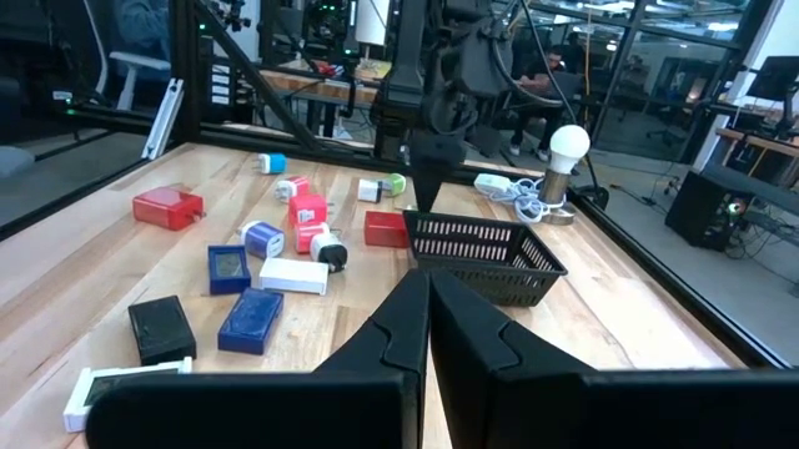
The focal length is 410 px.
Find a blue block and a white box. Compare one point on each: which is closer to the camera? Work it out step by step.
Blue block: at (245, 328), depth: about 30.6 cm
White box: at (287, 275), depth: about 38.0 cm
Depths: 30.6 < 38.0
Closer: blue block
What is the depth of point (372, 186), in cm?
63.0
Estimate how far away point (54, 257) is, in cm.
36.8
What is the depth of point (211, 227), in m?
0.467
